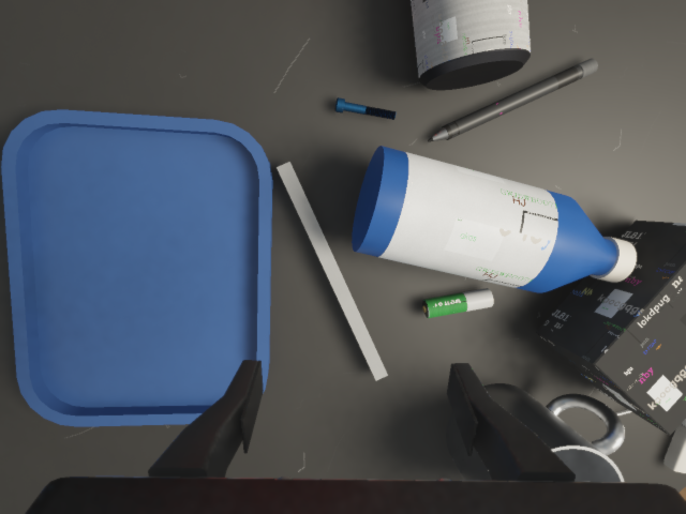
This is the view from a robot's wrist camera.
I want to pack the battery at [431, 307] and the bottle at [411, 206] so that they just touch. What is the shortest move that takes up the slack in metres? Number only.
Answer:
0.014
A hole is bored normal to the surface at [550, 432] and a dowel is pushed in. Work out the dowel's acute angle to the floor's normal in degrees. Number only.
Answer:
90
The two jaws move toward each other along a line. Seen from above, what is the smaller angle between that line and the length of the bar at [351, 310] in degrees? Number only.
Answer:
65
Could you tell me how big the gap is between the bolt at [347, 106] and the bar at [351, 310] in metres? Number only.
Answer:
0.046
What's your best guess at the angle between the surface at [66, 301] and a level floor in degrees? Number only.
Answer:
0
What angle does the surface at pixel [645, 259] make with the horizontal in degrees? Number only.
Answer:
90
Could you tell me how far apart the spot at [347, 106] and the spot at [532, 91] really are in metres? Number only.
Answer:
0.130
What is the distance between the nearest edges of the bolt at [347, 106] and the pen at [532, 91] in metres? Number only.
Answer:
0.028
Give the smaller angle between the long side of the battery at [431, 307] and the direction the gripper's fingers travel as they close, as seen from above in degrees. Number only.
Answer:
9
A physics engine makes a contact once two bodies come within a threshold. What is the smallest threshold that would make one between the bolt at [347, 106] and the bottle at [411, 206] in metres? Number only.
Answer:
0.030
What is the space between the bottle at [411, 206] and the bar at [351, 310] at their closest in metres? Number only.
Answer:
0.015
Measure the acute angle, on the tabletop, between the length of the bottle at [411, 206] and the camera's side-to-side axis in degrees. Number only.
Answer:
14
